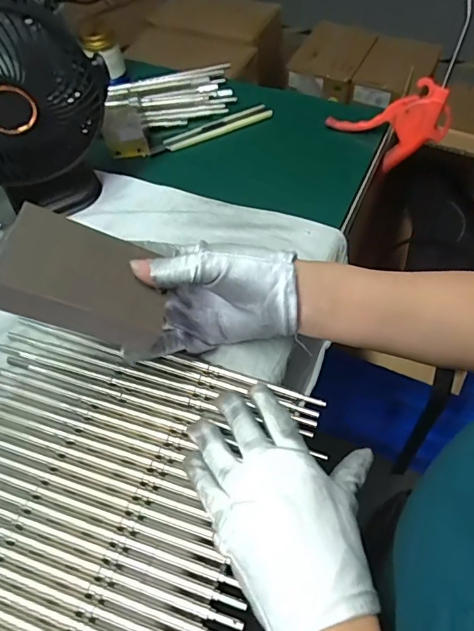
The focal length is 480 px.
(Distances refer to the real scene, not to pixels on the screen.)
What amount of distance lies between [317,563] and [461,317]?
0.687ft

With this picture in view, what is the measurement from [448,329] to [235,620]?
24.5 centimetres

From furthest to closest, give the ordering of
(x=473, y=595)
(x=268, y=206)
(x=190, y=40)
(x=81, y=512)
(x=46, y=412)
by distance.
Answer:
(x=190, y=40)
(x=268, y=206)
(x=46, y=412)
(x=81, y=512)
(x=473, y=595)

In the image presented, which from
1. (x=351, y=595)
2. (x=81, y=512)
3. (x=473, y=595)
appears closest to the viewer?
(x=473, y=595)

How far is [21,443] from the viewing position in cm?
36.0

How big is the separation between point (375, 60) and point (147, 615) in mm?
1237

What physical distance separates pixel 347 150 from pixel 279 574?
44.9 centimetres

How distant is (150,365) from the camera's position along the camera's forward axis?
0.378 metres

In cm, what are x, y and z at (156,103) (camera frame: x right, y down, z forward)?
(-8.8, -25.0, 58.6)

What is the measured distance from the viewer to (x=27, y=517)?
0.326 m

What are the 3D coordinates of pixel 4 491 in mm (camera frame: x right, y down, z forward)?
(-154, 120, 340)

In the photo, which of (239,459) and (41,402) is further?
(41,402)

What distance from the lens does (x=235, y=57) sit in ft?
4.351

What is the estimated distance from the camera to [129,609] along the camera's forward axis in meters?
0.284

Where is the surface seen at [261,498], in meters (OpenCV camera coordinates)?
(0.017, 0.107, 0.275)

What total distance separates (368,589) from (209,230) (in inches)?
12.87

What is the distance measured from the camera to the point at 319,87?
4.254ft

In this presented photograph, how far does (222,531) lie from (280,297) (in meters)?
0.153

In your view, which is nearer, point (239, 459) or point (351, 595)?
point (351, 595)

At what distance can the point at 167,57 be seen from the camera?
4.696 feet

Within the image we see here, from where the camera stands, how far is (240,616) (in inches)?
10.71

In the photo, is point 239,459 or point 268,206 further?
point 268,206

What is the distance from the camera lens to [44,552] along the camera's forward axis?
311 mm
